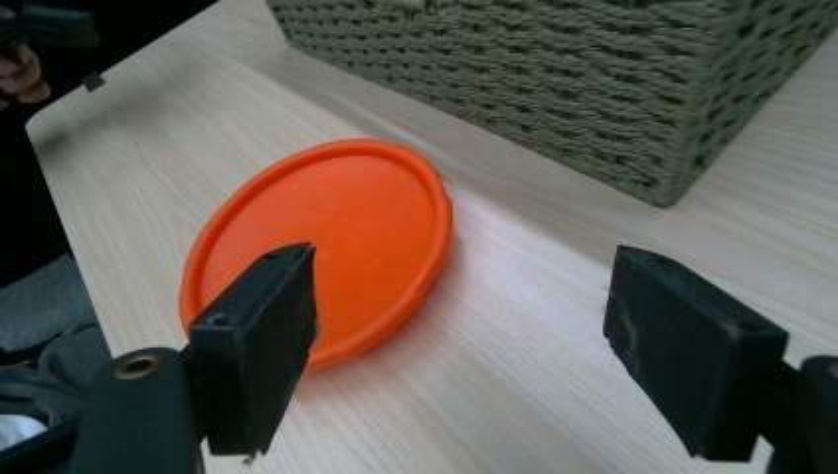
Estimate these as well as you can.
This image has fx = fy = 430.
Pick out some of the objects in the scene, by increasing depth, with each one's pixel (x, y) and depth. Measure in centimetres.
1. green woven basket: [639, 97], 17.4 cm
2. orange plastic plate: [378, 216], 23.7 cm

